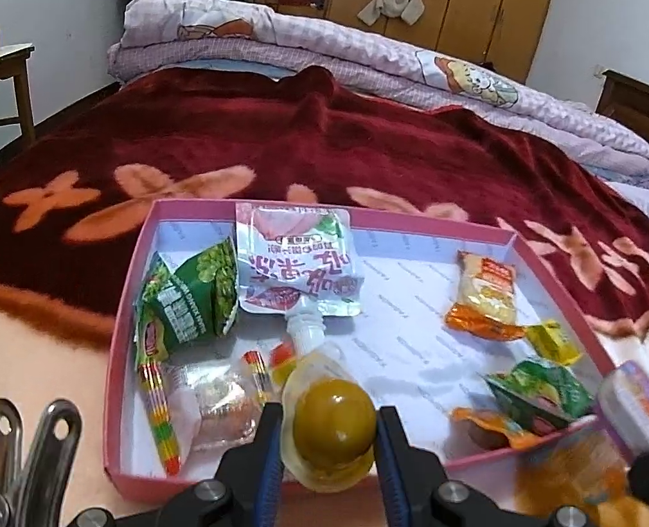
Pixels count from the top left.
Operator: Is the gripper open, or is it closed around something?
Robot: Partly closed, around a round yellowish-brown item in clear packaging
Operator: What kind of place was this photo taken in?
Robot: It is a bedroom, with a bed covered by a dark red floral blanket in the background.
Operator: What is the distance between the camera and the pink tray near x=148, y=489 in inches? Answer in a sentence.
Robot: It's roughly 4.3 in from the lens.
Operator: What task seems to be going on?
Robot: Moving packaged snacks into or out of a shallow box
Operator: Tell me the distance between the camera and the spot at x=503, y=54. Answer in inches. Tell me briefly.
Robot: Depth: 97.4 in.
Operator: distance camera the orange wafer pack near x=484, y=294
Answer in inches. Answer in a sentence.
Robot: I'd estimate 9.3 in.
